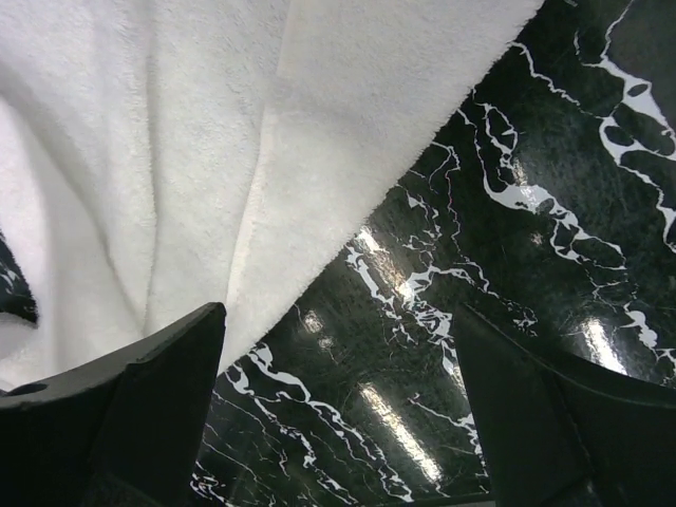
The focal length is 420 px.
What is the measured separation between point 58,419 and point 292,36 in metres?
0.19

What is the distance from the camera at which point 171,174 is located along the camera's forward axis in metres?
0.25

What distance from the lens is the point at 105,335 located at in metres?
0.34

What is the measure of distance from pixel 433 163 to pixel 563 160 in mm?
61

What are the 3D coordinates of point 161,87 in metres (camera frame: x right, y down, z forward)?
(-0.100, -0.094, 0.226)

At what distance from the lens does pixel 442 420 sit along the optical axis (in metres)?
0.31

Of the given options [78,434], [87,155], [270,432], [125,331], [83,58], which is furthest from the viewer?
[270,432]

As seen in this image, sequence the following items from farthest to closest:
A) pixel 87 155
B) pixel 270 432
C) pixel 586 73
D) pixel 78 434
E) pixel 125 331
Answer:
1. pixel 270 432
2. pixel 125 331
3. pixel 87 155
4. pixel 586 73
5. pixel 78 434

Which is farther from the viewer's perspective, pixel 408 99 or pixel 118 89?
pixel 118 89

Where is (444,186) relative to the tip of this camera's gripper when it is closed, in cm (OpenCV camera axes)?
(5.5, -5.7, 6.8)

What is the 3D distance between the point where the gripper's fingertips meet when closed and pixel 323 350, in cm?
16.0

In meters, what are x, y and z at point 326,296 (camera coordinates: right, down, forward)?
(-0.010, 0.025, 0.275)

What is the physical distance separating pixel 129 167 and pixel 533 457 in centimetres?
26.3

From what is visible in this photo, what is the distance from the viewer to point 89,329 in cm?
34.3

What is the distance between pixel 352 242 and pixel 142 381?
6.80 inches

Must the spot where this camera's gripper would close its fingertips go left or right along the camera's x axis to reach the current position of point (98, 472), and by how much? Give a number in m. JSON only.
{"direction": "left", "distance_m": 0.041}

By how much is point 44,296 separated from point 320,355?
0.761 ft

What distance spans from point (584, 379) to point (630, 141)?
0.510 feet

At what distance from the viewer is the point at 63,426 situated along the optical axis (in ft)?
0.20

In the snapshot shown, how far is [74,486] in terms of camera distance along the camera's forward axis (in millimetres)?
68

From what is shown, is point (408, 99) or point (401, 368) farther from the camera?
point (401, 368)

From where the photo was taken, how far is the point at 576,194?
0.20 m

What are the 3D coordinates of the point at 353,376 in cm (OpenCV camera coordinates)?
(0.8, 8.8, 30.8)

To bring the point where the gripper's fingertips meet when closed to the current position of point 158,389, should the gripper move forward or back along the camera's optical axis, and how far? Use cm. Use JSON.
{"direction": "back", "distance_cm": 5.5}

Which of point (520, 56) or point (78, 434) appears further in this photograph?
point (520, 56)

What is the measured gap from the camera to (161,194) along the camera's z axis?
0.860 ft

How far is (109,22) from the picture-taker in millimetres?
215
